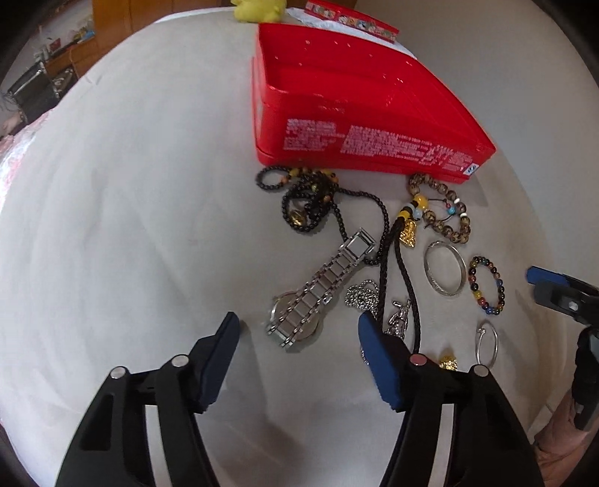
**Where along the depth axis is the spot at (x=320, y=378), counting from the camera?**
approx. 11.9 cm

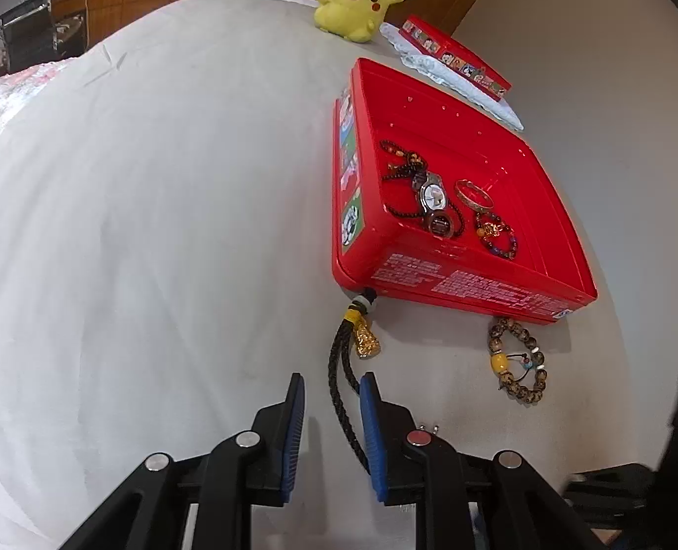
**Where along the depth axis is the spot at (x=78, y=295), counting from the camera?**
approx. 12.3 cm

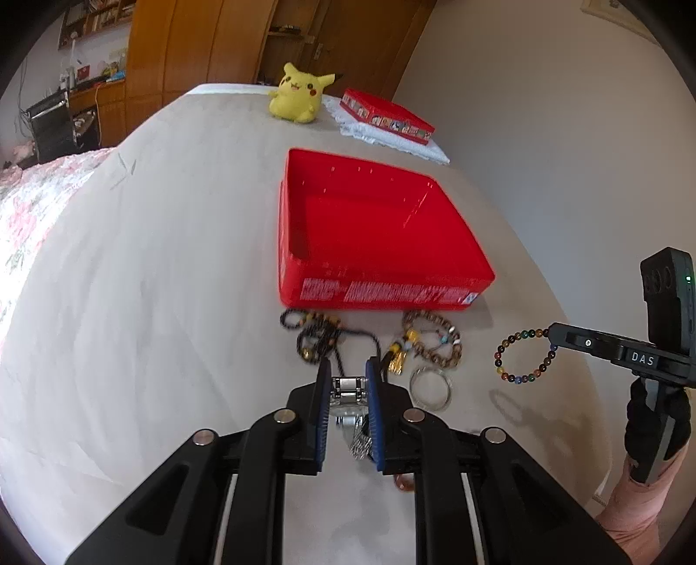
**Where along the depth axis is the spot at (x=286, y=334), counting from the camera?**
approx. 24.4 cm

